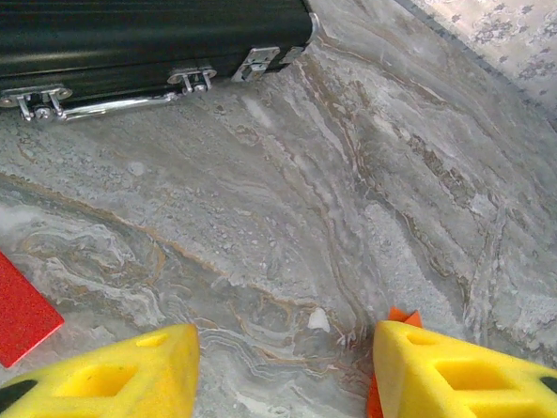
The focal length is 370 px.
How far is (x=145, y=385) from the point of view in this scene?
0.064 metres

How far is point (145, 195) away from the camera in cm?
24.8

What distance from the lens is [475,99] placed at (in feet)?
1.688

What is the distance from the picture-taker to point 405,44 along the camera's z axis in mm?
455

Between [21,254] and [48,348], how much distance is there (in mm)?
54

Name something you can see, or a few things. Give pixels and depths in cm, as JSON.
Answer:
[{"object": "small red block", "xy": [7, 306], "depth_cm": 18.6}, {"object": "black case", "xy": [134, 25], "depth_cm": 19.4}]

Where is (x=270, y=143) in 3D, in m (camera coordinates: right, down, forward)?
(-0.006, -0.056, 0.313)

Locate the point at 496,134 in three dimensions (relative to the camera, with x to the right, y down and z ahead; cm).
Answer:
(31.2, -10.6, 52.0)

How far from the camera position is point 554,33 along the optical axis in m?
0.504

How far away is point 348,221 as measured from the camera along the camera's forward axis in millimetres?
336

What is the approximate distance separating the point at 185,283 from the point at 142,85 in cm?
13.3

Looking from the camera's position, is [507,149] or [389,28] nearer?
[389,28]

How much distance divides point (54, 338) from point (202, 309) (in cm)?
8.6

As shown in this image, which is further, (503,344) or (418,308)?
(503,344)

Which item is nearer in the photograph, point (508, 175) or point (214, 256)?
point (214, 256)

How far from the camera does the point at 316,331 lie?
0.292 meters

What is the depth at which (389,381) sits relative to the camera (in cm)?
8.3

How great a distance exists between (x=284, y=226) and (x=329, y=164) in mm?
81
